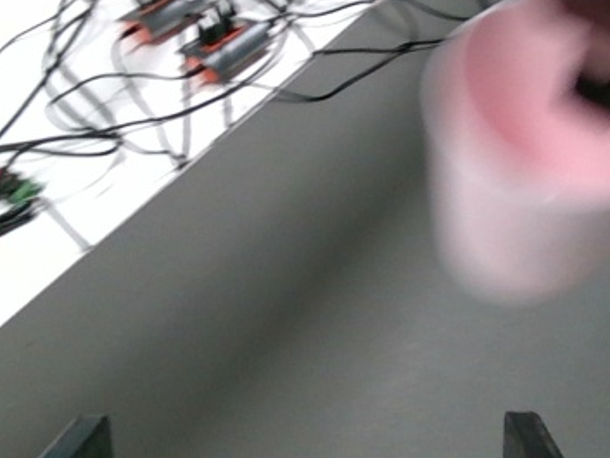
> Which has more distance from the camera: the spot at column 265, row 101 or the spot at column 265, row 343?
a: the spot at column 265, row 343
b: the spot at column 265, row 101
b: the spot at column 265, row 101
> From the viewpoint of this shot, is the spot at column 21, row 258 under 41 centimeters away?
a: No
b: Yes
a: No
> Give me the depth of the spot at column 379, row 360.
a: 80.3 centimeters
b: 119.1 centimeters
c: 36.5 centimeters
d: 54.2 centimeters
d: 54.2 centimeters
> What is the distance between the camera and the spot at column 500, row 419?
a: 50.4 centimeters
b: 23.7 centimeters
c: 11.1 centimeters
a: 50.4 centimeters
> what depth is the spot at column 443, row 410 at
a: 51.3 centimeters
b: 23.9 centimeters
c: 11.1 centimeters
a: 51.3 centimeters
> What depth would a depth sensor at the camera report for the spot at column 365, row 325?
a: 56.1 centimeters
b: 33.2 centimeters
a: 56.1 centimeters
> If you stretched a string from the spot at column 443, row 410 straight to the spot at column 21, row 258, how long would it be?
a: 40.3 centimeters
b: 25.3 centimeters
a: 40.3 centimeters
